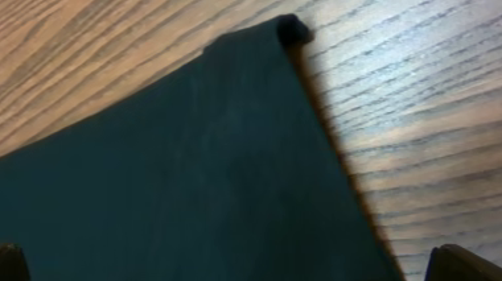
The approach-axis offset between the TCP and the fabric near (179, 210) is 10.4 cm.
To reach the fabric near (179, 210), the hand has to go left.
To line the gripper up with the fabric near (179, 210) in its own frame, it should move 2.4 cm left and 6.6 cm down.
